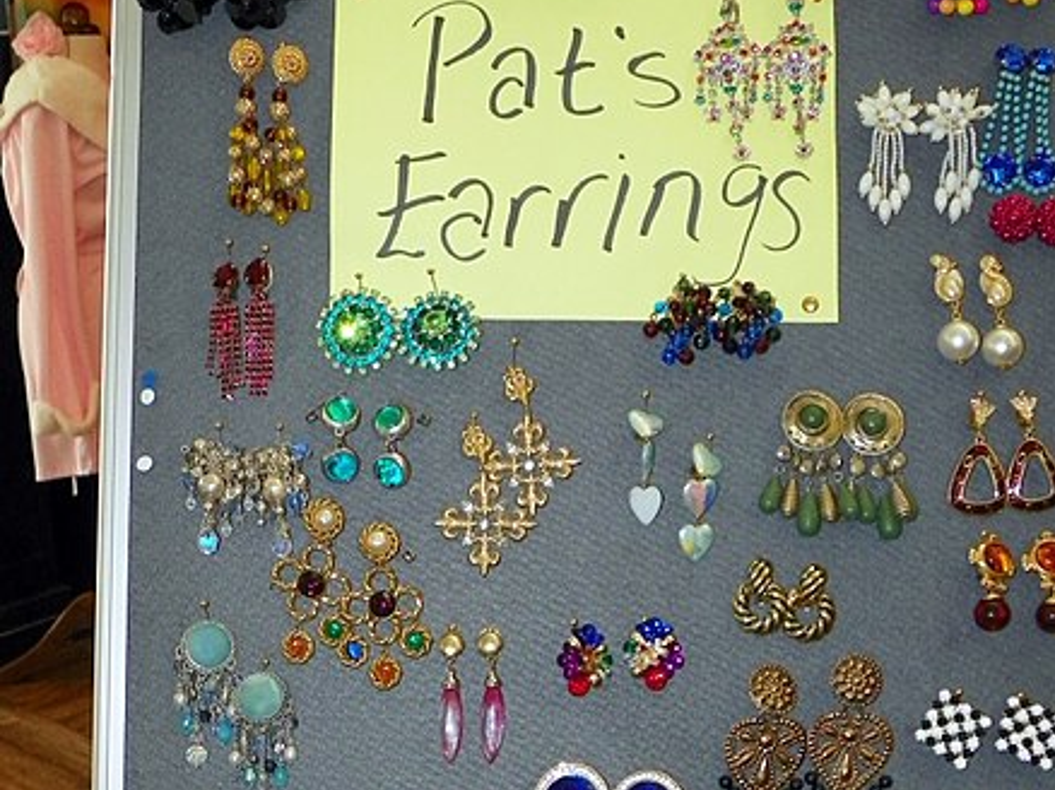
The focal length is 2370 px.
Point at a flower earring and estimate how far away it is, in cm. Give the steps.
Pixel: (887, 150)
Opposite edges: (882, 222), (885, 83)
Size in pixels = √((885 − 882)² + (222 − 83)²) = 139 px
Physical size ≈ 6.6 cm
Depth = focal length × physical size / size in pixels = 2370 × 6.6 / 139 = 112.5 cm
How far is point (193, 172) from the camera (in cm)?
113.7
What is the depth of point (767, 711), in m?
1.13
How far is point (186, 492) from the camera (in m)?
1.14
